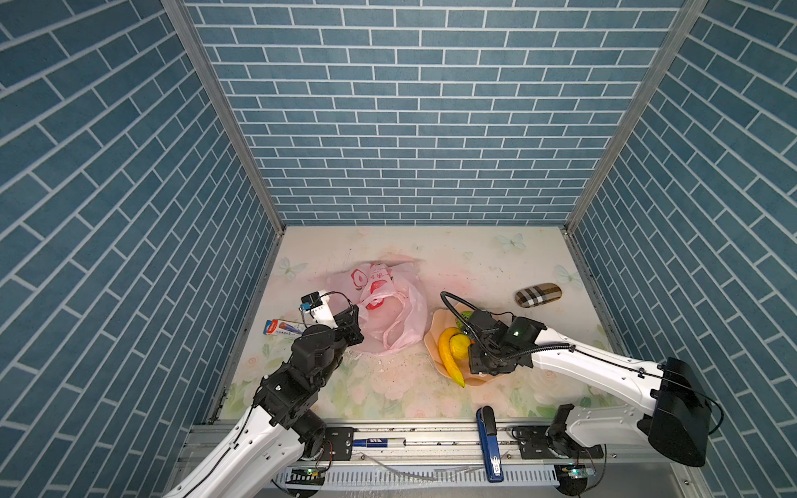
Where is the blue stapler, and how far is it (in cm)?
(486, 414), 76.4 cm
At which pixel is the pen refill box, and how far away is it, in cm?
(270, 326), 94.1 cm
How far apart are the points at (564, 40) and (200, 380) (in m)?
1.29
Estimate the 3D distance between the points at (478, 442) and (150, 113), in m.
1.06
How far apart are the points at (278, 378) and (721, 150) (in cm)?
101.2
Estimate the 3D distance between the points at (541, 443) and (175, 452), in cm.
88.0
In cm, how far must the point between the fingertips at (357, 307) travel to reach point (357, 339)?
10.9
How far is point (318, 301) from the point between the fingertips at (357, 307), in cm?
12.6
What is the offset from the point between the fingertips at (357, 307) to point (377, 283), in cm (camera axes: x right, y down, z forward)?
3.1, -4.4, 14.9
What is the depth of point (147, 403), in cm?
64.6
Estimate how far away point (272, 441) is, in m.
0.51
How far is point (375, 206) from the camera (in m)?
1.20
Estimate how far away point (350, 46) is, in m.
0.78
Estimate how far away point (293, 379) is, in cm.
55.7
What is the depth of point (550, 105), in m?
0.90
